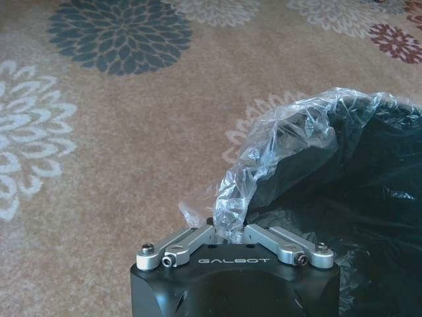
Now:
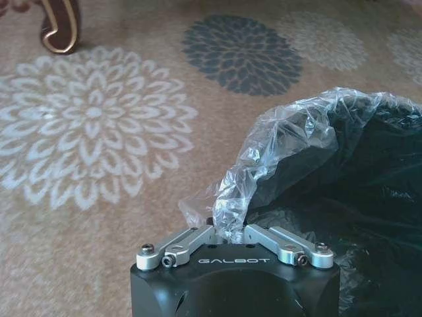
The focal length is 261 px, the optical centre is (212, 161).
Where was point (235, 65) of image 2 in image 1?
[115, 45]
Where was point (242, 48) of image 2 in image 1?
[121, 24]
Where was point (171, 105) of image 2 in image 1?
[44, 106]
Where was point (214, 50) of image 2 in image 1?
[88, 33]
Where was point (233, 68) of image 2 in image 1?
[113, 48]
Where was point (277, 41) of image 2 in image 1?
[160, 9]
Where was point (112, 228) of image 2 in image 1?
out of view
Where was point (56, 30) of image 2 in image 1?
out of view
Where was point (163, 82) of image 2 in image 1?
[29, 83]
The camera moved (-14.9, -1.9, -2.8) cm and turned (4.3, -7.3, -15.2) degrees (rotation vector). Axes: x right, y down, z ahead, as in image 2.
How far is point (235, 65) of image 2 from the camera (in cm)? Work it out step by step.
Same point in image 1: (115, 45)
Lens distortion: small
Without the rotation = (115, 45) rotated by (-4.3, 7.3, 15.2) degrees = (182, 55)
Disparity in x = 182 − 235 = -53 px
Pixels from centre = 182 − 212 = -30 px
Depth = (focal length × move right − pixels from centre × move ahead) ÷ disparity = (261 × (-14.9) − (-30) × (-2.8)) ÷ (-53) = (-3888.9 − 84) ÷ (-53) = -3972.9 ÷ (-53) = 75.0 cm
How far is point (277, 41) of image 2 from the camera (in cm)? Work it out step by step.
Same point in image 1: (160, 9)
Lens distortion: small
Without the rotation = (160, 9) rotated by (-4.3, 7.3, 15.2) degrees = (232, 31)
Disparity in x = 232 − 277 = -45 px
Pixels from centre = 232 − 212 = 20 px
Depth = (focal length × move right − pixels from centre × move ahead) ÷ disparity = (261 × (-14.9) − 20 × (-2.8)) ÷ (-45) = (-3888.9 − (-56)) ÷ (-45) = -3832.9 ÷ (-45) = 85.2 cm
